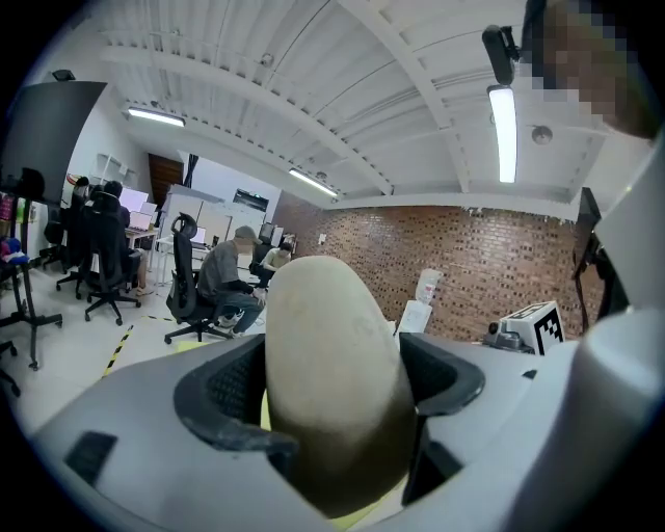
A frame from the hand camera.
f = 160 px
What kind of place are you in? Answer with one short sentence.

I am in an indoor workspace, like an office or lab, with people sitting at desks.

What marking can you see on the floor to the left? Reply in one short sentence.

There is a strip of black and yellow striped tape on the floor.

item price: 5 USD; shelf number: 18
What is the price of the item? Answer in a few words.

5 USD

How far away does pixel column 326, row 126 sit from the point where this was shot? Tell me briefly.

6.1 feet, roughly.

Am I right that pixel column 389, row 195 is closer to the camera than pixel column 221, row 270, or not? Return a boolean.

false

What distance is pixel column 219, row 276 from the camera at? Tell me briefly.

Somewhere near 3.8 feet.

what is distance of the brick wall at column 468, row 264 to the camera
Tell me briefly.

It's 6.0 feet away.

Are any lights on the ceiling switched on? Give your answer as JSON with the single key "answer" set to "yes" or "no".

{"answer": "yes"}

